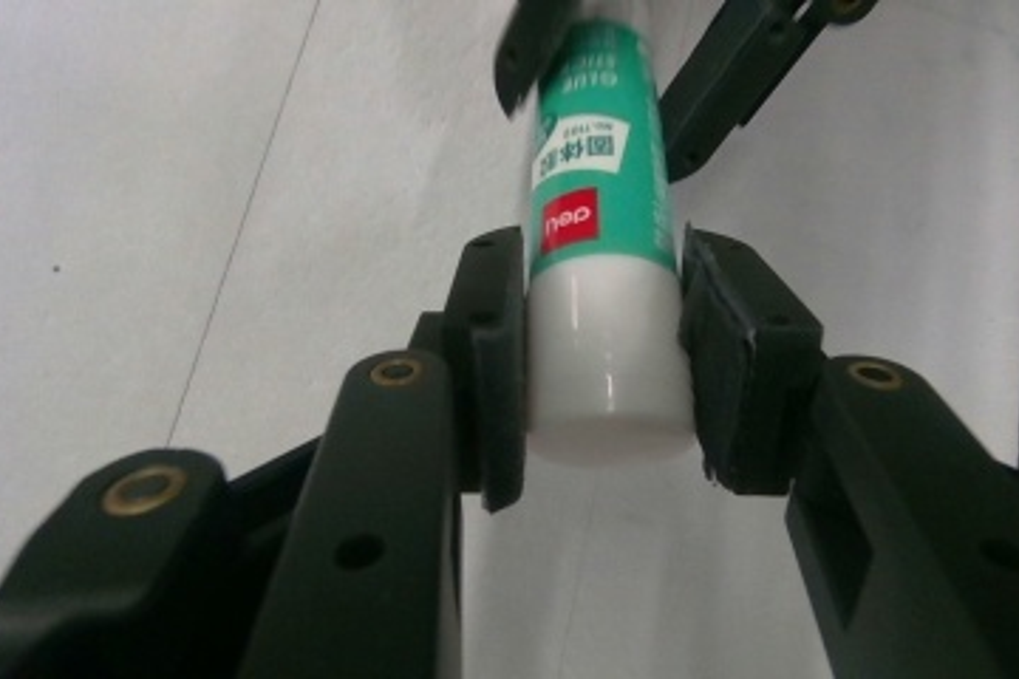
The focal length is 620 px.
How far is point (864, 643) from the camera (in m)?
0.055
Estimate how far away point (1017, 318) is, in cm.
16.6
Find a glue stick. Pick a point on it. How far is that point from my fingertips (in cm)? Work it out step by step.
Where the fingertips would meet: at (587, 312), depth ≈ 10.8 cm
Glue stick: at (607, 366), depth ≈ 7.3 cm
Ahead = object depth - fingertip depth = 7.3 - 10.8 = -3.5 cm
Right of the fingertips ≈ 0.1 cm
Down from the fingertips ≈ 0.8 cm
Total distance = sqrt(ahead^2 + right^2 + down^2) = sqrt((-3.5)^2 + 0.1^2 + 0.8^2) = 3.6 cm
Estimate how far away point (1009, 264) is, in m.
0.168
